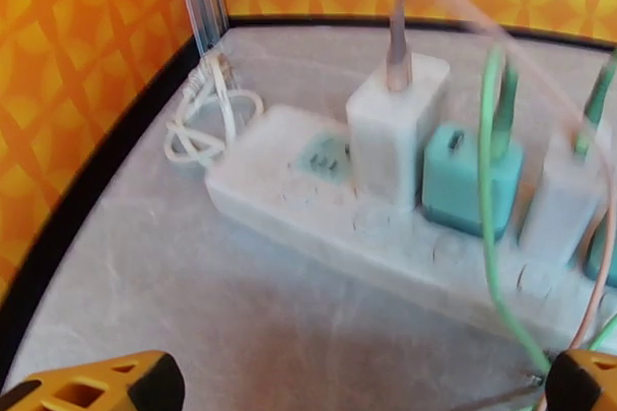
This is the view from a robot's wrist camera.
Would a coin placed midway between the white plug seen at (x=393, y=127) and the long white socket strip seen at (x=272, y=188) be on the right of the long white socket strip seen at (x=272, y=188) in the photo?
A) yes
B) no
A
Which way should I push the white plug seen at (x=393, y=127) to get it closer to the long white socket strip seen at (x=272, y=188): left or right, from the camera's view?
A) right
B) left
B
